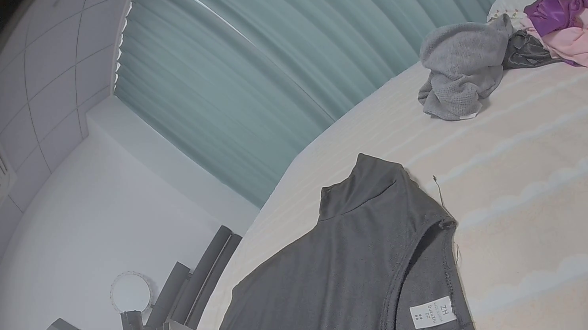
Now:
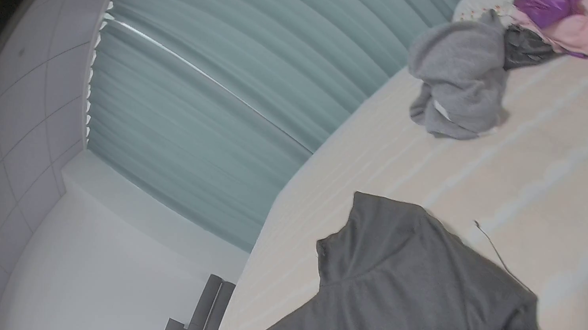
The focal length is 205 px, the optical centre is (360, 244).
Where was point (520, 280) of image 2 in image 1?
[450, 213]
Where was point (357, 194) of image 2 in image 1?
[360, 155]
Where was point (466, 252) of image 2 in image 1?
[418, 192]
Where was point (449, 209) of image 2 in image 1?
[420, 168]
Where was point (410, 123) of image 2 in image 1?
[418, 104]
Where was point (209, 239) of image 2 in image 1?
[224, 192]
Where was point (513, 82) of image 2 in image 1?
[506, 79]
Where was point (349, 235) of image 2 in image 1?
[348, 185]
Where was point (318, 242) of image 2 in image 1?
[323, 189]
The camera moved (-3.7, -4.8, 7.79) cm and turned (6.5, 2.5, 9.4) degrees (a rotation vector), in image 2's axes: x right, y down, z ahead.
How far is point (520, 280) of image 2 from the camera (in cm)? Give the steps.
Same point in image 1: (450, 213)
Lens distortion: too large to triangulate
Depth by eye: about 12.3 cm
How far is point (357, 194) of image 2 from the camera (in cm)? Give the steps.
Same point in image 1: (360, 155)
Lens distortion: small
Without the rotation = (360, 155) rotated by (-6.5, -2.5, -9.4) degrees = (339, 183)
Disparity in x = 339 - 357 = -18 px
Pixels from centre = 339 - 360 = -21 px
Depth = (focal length * move right - pixels from centre * move ahead) / disparity = (205 * (-3.7) - (-21) * 7.79) / (-18) = (-758.5 - (-163.59)) / (-18) = -594.91 / (-18) = 33.1 cm
